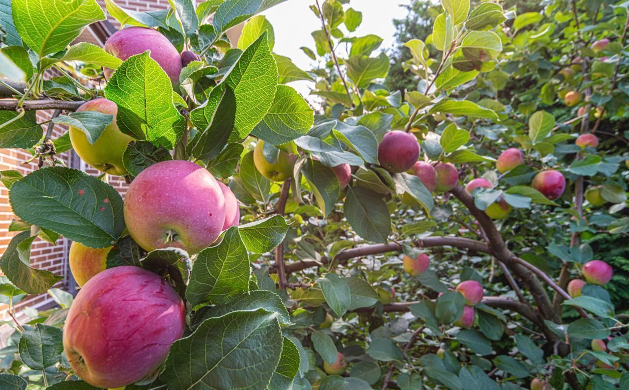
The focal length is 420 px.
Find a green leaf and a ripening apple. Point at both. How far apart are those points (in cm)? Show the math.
Green leaf: at (70, 206), depth: about 28.6 cm
Ripening apple: at (175, 206), depth: about 27.1 cm
Offset across the image: about 7.7 cm
Depth offset = 28.6 - 27.1 = 1.5 cm
Straight-line distance = sqrt(offset across the image^2 + depth offset^2) = sqrt(7.7^2 + 1.5^2) = 7.8 cm
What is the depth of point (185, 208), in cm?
27.2
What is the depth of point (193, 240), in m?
0.29
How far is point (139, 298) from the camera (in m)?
0.26
